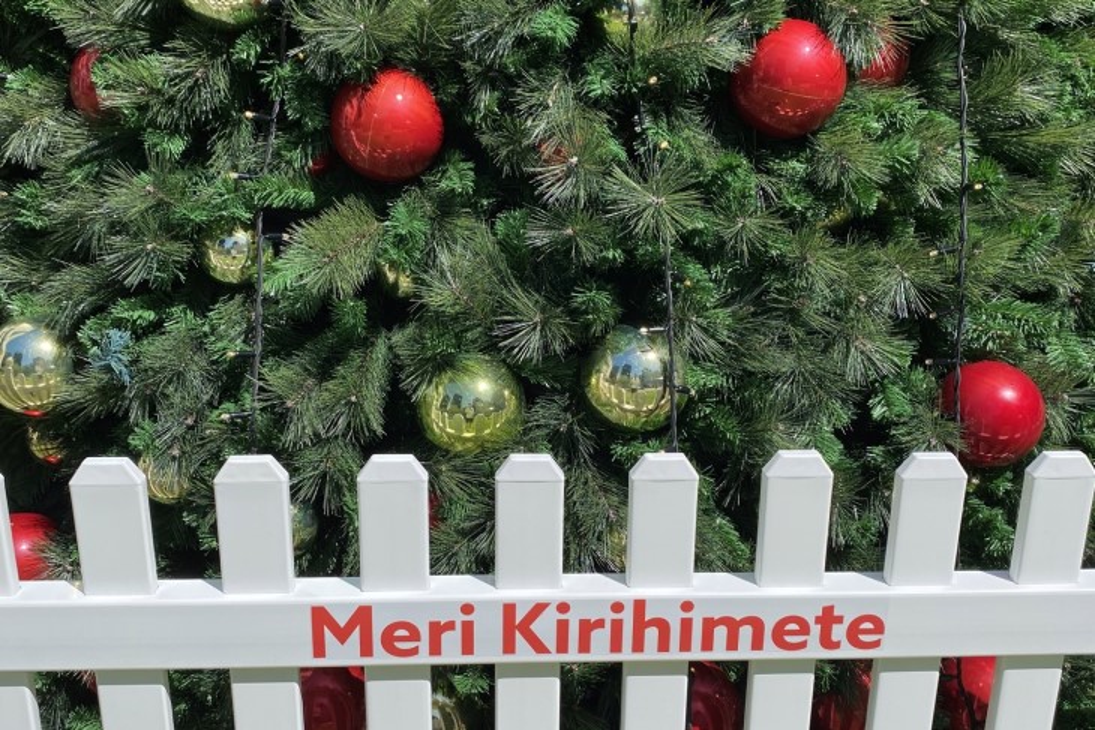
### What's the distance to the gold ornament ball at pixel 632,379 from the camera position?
The gold ornament ball at pixel 632,379 appears at a camera distance of 80.2 inches.

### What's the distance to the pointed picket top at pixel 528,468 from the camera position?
The pointed picket top at pixel 528,468 appears at a camera distance of 73.0 inches.

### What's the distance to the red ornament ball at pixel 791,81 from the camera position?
The red ornament ball at pixel 791,81 appears at a camera distance of 79.9 inches.

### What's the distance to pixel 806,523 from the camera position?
Pixel 806,523 appears at a camera distance of 74.9 inches.

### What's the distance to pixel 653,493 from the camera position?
Pixel 653,493 appears at a camera distance of 73.8 inches.

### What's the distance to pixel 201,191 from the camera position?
Pixel 201,191 appears at a camera distance of 82.1 inches.

